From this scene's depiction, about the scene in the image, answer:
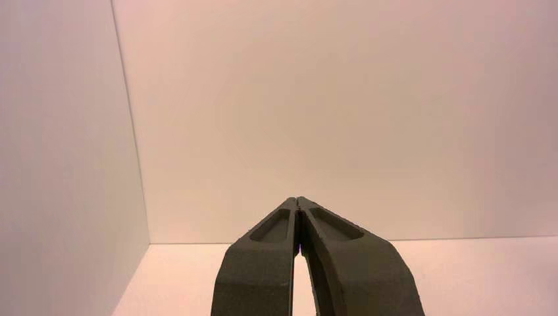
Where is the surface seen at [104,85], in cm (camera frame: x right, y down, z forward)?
(-29.7, -12.6, 48.5)

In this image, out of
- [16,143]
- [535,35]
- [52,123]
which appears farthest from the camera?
[535,35]

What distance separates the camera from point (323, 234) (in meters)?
0.092

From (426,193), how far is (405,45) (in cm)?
32.5

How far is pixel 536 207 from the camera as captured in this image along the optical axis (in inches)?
25.96

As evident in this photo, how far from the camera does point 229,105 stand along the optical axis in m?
0.558

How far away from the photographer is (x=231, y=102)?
1.823ft

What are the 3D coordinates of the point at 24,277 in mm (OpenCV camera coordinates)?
(-308, 144, 343)

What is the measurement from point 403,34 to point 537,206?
1.728ft

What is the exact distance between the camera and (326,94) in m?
0.550

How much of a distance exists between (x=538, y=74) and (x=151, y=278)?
0.872m

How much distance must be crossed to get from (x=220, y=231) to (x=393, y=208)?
0.403 metres

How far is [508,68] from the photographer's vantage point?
1.790 feet

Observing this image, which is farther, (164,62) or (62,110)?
(164,62)

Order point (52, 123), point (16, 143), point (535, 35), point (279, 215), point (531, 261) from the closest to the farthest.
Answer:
point (279, 215), point (16, 143), point (52, 123), point (535, 35), point (531, 261)

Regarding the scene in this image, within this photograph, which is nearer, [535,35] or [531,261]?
[535,35]

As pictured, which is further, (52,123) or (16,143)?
(52,123)

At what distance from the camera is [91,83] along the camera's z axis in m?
0.452

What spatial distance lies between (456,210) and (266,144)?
18.43 inches

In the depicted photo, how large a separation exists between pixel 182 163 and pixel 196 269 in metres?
0.227

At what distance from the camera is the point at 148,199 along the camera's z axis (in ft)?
2.071

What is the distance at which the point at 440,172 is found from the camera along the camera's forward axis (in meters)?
0.619

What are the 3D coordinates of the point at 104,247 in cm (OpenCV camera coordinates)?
(-30.1, 15.3, 49.0)
